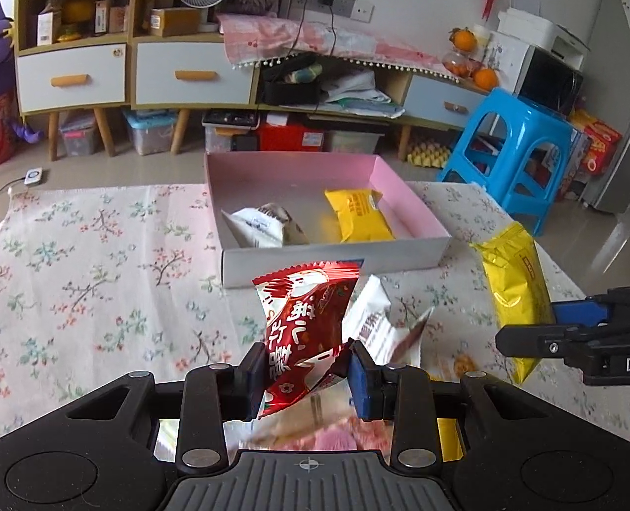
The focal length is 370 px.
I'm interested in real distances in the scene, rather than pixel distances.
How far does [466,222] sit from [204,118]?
90.6cm

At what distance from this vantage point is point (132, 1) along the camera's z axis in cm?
75.5

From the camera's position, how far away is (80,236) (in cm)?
35.0

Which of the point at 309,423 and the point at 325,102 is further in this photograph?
the point at 325,102

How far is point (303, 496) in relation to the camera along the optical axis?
0.048 meters

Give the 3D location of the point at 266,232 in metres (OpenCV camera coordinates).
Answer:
(-0.046, -0.022, 0.348)

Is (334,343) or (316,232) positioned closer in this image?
(334,343)

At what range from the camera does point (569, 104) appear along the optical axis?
4.511 ft

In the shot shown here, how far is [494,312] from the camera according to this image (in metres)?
0.388

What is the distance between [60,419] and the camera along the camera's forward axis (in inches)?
2.35

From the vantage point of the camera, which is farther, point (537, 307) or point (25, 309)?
point (25, 309)

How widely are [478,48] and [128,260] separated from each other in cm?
164.4

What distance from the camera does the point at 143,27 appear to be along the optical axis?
86.6cm

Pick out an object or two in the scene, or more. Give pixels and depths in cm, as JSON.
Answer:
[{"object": "red snack packet", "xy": [305, 321], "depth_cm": 14.3}, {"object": "small yellow packet", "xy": [362, 212], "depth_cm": 39.9}, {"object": "floral tablecloth", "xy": [102, 276], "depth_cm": 31.8}, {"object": "white packet", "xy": [260, 227], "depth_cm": 34.9}]

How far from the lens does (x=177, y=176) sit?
1071mm

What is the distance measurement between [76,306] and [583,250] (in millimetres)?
1893

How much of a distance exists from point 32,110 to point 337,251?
1104 millimetres

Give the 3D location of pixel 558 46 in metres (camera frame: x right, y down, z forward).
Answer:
(1.077, -0.929, 1.166)
